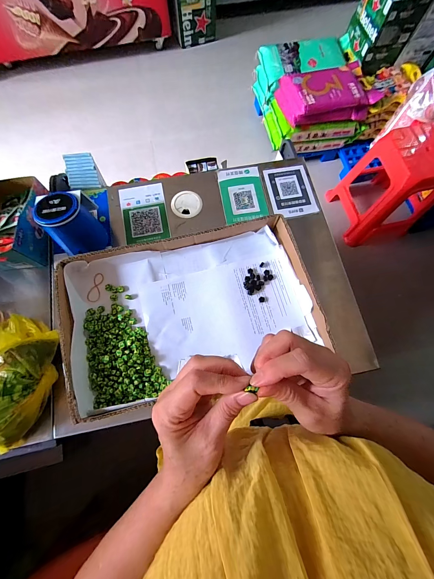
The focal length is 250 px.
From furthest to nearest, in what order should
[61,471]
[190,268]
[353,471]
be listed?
[61,471] → [190,268] → [353,471]

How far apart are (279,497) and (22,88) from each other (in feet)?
8.603

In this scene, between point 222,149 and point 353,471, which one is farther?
point 222,149

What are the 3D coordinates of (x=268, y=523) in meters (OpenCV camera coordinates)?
(0.034, 0.155, 0.167)

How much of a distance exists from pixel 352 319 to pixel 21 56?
2.477 metres

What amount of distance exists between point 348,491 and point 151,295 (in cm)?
40.1

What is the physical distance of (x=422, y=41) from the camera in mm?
1446

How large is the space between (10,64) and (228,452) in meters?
2.593

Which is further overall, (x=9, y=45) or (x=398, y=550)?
(x=9, y=45)

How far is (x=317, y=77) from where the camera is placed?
1.341 m

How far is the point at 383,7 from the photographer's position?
1253 mm

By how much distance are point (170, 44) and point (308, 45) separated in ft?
3.434

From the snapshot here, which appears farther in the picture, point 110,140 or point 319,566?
point 110,140

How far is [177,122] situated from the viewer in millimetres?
1693

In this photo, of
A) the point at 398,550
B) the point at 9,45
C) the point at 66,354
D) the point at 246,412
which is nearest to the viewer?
the point at 398,550

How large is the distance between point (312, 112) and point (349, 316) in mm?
1332

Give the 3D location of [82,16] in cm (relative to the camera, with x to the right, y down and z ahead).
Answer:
(-82.9, -168.8, 154.9)

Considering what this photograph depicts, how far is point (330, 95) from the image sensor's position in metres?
1.311

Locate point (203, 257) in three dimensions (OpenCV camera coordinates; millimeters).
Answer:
(-29, -65, 515)

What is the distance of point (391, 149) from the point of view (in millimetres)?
1147

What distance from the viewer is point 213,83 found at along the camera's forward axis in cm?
183.3

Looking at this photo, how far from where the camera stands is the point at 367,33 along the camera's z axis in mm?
1383

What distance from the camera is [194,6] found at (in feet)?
5.709
